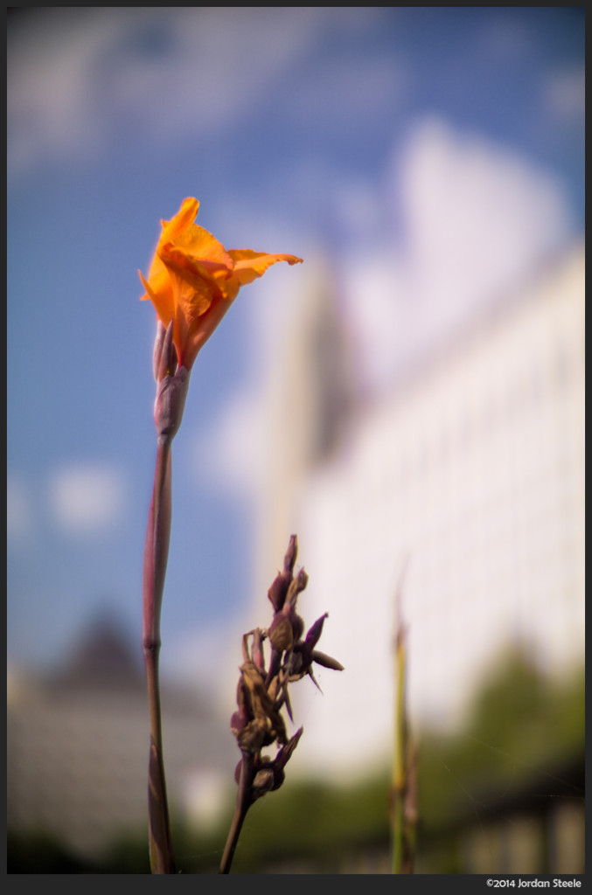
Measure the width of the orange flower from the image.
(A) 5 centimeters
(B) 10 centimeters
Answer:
(B) 10 centimeters
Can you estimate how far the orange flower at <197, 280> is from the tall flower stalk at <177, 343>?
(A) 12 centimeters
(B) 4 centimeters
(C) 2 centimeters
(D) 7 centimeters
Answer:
(B) 4 centimeters
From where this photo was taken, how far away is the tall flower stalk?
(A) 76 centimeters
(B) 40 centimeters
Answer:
(A) 76 centimeters
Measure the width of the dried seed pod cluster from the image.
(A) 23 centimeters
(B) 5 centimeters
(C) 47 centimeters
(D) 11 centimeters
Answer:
(B) 5 centimeters
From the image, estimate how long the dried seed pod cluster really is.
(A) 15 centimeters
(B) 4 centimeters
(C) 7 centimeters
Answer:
(A) 15 centimeters
